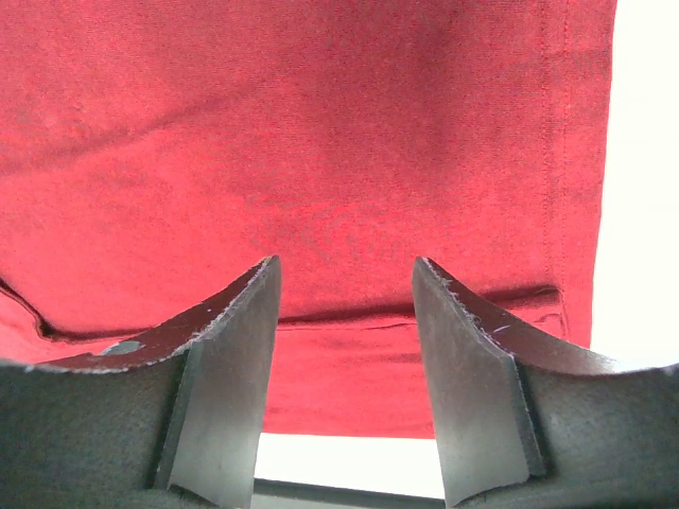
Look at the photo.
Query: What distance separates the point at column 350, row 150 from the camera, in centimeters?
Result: It's roughly 18.8 centimeters from the lens.
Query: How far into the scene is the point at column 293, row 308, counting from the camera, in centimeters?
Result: The point at column 293, row 308 sits about 24.9 centimeters away.
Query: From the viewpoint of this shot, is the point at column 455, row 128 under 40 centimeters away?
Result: Yes.
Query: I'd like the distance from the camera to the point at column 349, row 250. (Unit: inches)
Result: Somewhere near 8.6 inches.
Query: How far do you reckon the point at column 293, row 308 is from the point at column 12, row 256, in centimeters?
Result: Somewhere around 21.5 centimeters.
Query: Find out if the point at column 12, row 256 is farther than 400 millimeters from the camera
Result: No.
